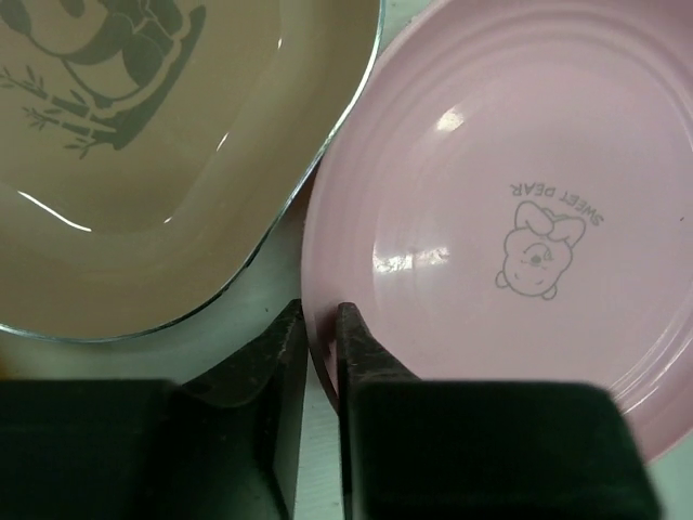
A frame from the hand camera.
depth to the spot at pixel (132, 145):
13 centimetres
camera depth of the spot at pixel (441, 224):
16 centimetres
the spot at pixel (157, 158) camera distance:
13 centimetres
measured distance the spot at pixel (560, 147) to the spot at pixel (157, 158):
15 centimetres
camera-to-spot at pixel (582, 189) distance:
17 centimetres
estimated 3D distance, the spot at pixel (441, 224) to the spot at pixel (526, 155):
4 centimetres
